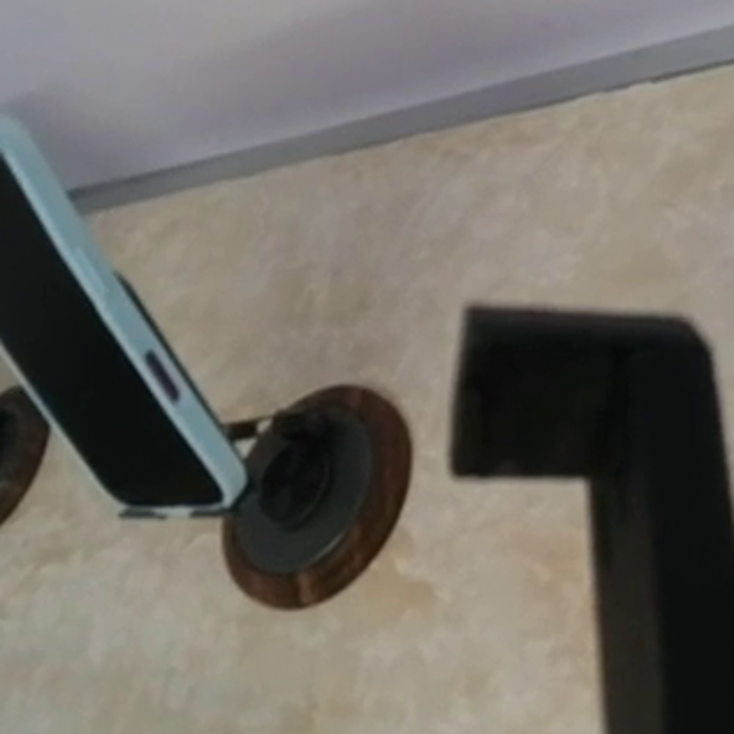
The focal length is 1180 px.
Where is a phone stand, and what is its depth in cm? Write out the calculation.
Pixel: (316, 512)
Endpoints: (274, 605), (361, 388)
Apparent size = sqrt((361 - 274)^2 + (605 - 388)^2) = 234 px
Real size: about 9.1 cm
Depth = focal length * real size / apparent size = 1180 * 9.1 / 234 = 45.9 cm
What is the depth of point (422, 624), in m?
0.394
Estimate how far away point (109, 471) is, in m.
0.407
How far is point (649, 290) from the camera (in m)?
0.422
